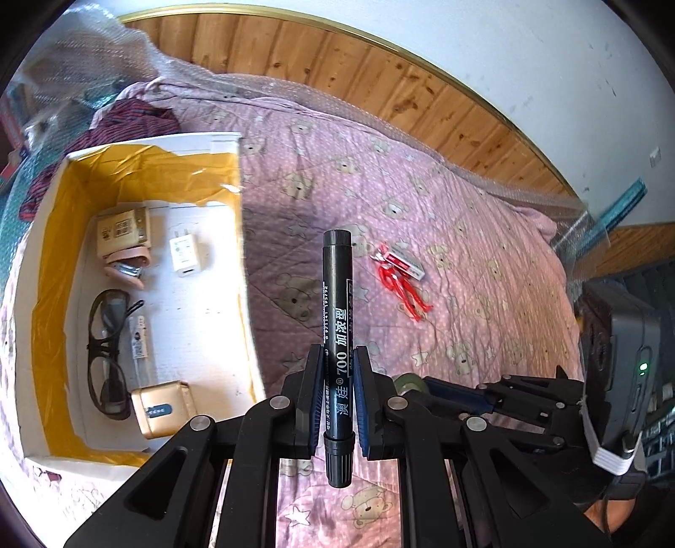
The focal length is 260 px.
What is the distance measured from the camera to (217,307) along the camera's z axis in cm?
27.2

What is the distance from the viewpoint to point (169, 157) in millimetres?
221

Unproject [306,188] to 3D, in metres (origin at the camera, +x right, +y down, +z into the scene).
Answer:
(-0.050, -0.156, 0.392)

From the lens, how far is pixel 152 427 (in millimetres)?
157

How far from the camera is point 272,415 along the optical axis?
0.073m

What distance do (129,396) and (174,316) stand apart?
0.355 ft

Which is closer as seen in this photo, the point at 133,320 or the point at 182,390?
the point at 182,390

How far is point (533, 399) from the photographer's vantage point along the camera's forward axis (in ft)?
0.409

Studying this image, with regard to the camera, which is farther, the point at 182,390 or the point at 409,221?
the point at 409,221

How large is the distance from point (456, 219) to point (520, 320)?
0.279 meters

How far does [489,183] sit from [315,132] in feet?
1.785

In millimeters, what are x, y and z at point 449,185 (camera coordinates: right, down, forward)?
(287, -257, 586)

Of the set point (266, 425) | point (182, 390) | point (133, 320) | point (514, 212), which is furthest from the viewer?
point (514, 212)

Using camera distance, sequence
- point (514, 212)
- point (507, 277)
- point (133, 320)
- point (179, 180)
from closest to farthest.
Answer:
point (133, 320) → point (179, 180) → point (507, 277) → point (514, 212)

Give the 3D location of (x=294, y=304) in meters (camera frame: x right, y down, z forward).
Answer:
(-0.051, 0.023, 0.310)

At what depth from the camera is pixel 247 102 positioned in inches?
17.38

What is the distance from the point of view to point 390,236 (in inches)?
16.47

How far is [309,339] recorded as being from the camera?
0.298m

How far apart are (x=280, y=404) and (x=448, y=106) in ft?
2.184

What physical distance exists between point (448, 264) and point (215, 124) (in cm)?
52.0

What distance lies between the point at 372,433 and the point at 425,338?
1.037 ft

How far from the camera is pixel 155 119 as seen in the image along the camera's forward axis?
0.884ft
